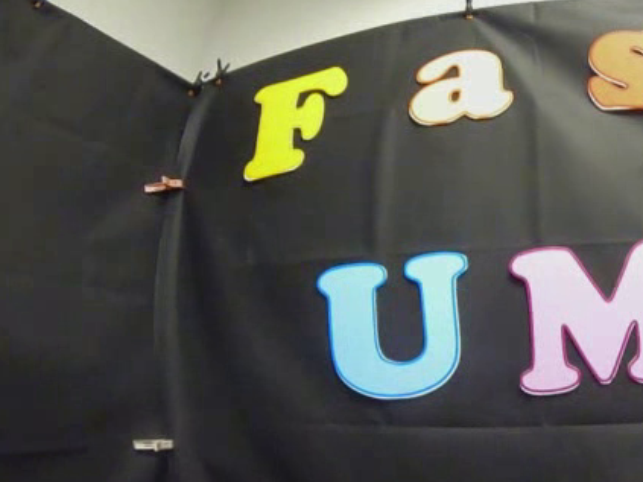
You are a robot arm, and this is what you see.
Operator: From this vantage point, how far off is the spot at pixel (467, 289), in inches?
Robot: 36.0in
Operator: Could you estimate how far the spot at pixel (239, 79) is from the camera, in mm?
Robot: 1509mm
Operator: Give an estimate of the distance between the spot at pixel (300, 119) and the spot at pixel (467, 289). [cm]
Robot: 69.6cm
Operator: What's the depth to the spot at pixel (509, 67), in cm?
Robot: 104.3cm
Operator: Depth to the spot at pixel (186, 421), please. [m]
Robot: 1.174m
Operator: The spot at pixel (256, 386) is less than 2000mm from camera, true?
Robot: Yes
